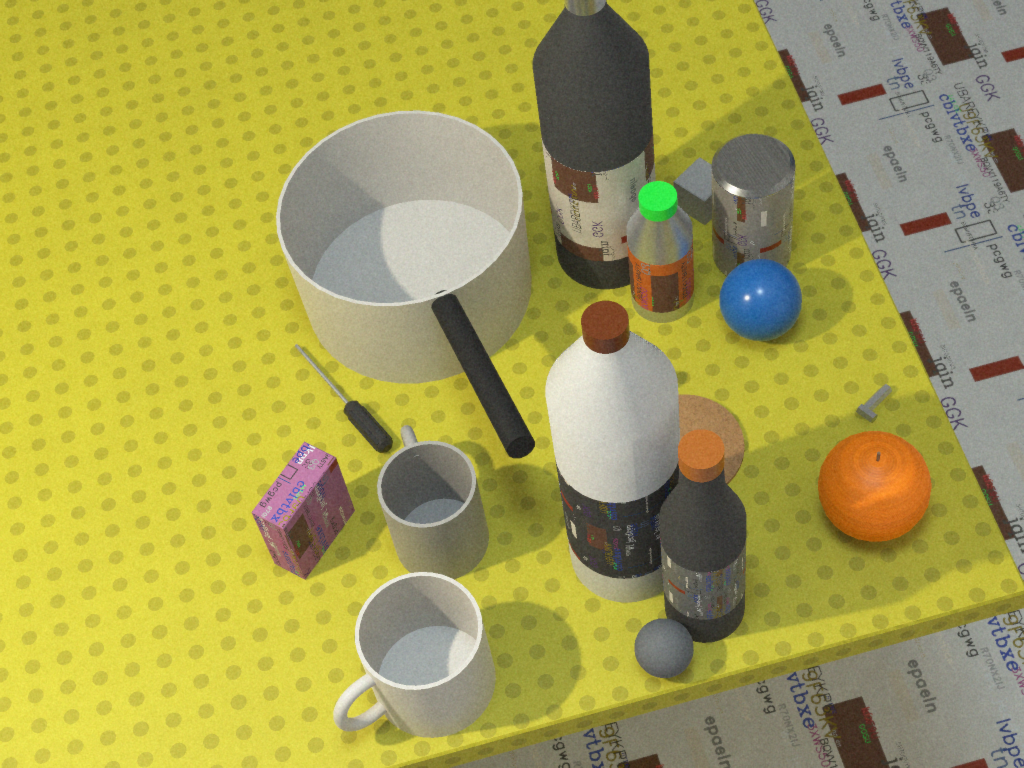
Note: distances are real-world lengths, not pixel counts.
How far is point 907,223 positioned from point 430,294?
1.13 m

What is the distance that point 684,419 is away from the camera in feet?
4.73

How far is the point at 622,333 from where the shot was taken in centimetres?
112.3

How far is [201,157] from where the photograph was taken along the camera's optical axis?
1.65 meters

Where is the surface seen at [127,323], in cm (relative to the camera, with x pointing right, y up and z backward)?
(-33.2, 5.2, -155.6)

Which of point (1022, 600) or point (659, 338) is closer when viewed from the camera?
point (1022, 600)

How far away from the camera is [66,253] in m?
1.60

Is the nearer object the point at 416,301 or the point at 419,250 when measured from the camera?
the point at 416,301

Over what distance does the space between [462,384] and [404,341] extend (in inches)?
2.95

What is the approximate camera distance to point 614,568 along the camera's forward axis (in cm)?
131.9

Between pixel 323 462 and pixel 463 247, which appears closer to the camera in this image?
pixel 323 462

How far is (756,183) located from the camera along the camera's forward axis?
1.42 m

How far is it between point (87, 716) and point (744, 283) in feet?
2.00

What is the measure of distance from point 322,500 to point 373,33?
545 millimetres

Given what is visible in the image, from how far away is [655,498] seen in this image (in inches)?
49.03

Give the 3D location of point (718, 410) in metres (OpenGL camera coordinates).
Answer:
(0.165, -0.021, -1.444)

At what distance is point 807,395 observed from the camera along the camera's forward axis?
1448 millimetres
